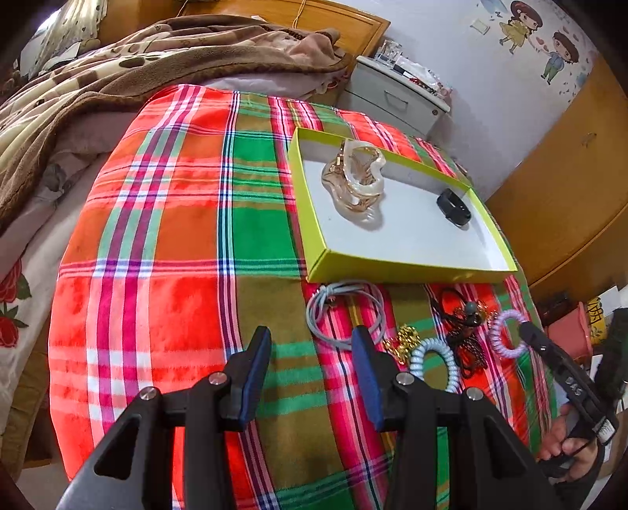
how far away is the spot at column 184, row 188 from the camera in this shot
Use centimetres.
16.0 centimetres
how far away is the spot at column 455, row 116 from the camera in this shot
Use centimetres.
94.6 centimetres
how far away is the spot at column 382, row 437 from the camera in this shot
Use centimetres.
11.8 centimetres
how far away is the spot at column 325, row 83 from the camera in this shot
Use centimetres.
67.2 centimetres
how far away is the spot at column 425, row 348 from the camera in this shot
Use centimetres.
15.6 centimetres
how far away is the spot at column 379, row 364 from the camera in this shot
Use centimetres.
8.8 centimetres
